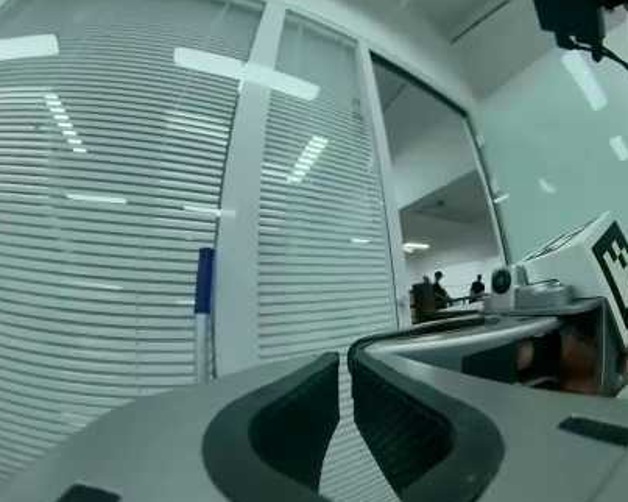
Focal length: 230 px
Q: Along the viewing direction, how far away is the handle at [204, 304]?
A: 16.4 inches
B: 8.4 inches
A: A
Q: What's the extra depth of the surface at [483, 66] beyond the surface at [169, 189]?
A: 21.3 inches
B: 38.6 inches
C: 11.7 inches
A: B
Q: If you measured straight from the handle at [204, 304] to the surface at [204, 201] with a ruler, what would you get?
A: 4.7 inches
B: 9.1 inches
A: B
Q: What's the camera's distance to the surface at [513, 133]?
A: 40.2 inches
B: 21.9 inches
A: A
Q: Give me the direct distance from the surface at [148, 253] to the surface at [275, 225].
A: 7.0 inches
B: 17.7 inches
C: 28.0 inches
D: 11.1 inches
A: D
